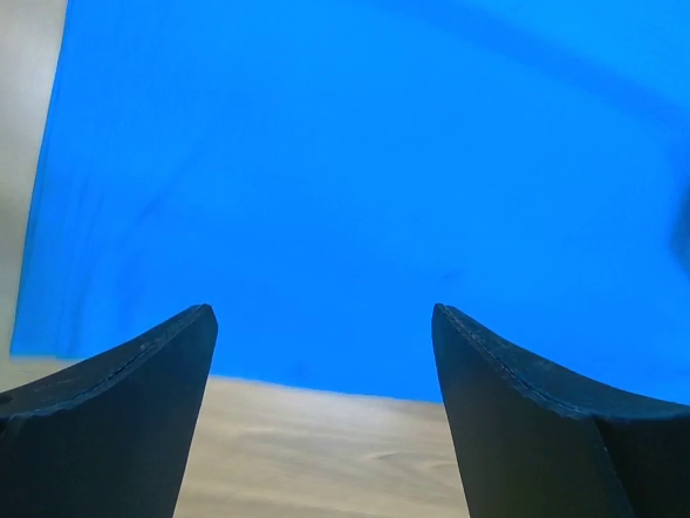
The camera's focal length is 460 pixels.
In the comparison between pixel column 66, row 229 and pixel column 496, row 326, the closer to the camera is pixel column 66, row 229.
